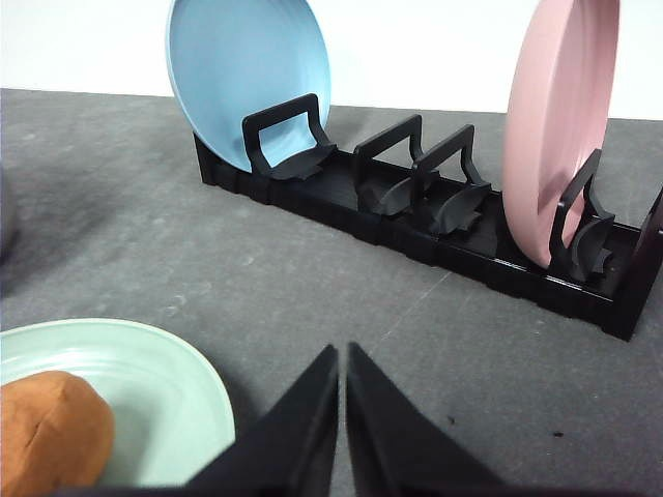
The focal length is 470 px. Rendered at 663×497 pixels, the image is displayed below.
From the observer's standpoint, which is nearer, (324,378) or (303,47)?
(324,378)

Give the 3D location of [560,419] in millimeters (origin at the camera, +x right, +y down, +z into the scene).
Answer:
(116, 91, 248)

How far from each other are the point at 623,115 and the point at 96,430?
71.2cm

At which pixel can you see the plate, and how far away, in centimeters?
(171, 384), 25.5 centimeters

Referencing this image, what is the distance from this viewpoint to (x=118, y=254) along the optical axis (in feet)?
1.25

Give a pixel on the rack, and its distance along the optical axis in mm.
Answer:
[414, 222], 365 mm

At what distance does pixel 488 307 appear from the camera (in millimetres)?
324

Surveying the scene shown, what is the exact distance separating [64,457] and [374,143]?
0.951 ft

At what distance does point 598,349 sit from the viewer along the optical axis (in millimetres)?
290

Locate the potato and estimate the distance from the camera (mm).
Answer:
(47, 427), 183 mm

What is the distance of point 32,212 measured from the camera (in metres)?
0.44

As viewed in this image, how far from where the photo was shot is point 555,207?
13.07 inches

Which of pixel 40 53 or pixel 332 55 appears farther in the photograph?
pixel 40 53

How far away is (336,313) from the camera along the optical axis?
31.9cm

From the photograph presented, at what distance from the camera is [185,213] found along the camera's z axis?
0.44m

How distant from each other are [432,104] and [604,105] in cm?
33.0

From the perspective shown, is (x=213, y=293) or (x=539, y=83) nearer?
(x=539, y=83)

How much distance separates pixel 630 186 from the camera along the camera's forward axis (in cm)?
47.6

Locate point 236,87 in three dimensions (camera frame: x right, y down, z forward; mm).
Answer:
(-102, -157, 461)

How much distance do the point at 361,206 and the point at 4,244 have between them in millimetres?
277
